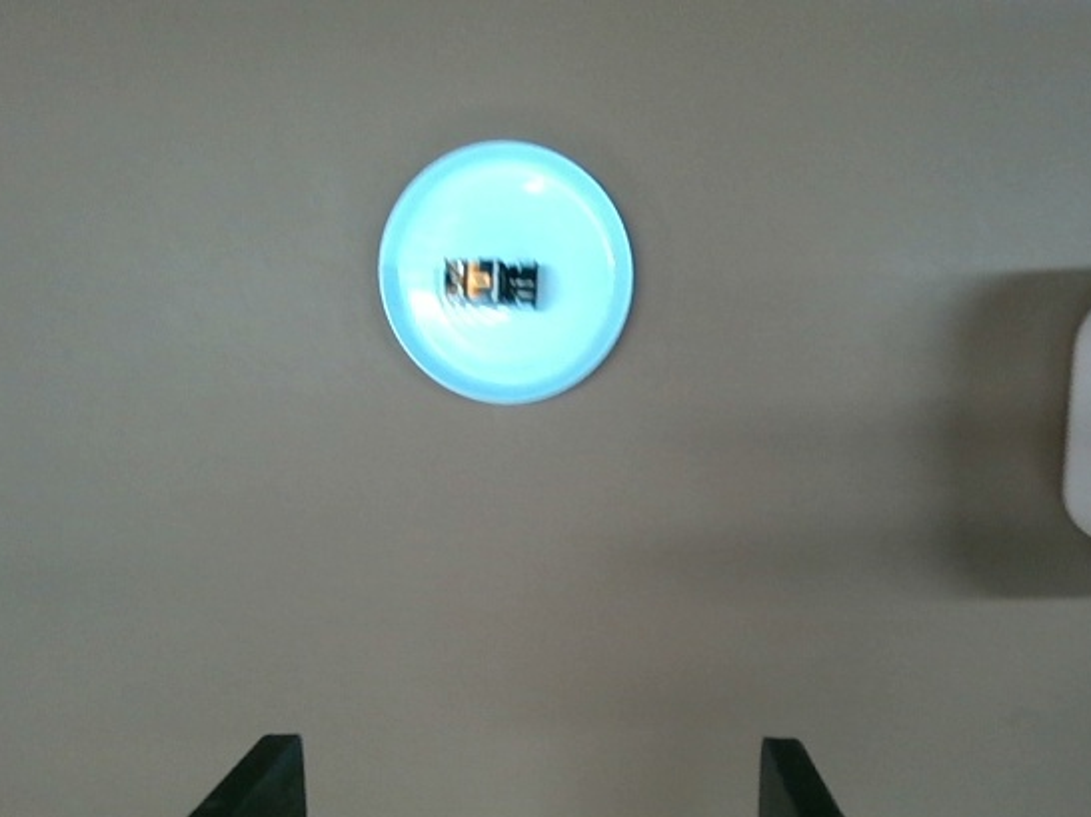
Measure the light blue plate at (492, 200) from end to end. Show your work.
Physical size ≈ 18.6 cm
Edge pixels: (505, 142), (505, 402)
Size in the image = 402 − 142 = 260 px
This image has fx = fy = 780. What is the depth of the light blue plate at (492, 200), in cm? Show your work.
Depth = focal length × physical size / size in the image = 780 × 18.6 / 260 = 55.8 cm
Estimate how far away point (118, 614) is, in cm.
62.9
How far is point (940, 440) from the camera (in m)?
0.60
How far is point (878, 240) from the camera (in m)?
0.58
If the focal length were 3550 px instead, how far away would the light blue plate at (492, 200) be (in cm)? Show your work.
Depth = focal length × physical size / size in the image = 3550 × 18.6 / 260 = 254.0 cm
